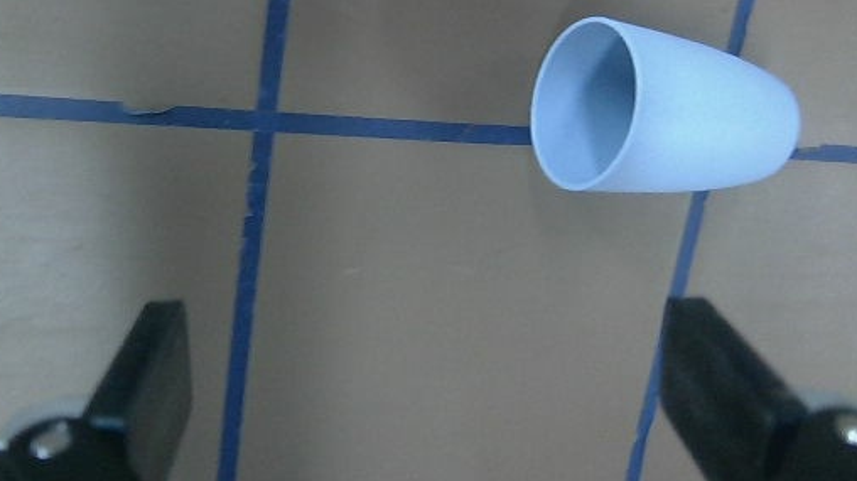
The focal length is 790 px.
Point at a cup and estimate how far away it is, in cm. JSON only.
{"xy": [643, 110], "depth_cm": 31.7}
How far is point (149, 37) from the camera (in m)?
0.346
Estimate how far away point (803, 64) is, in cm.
42.3
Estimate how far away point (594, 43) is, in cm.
36.9
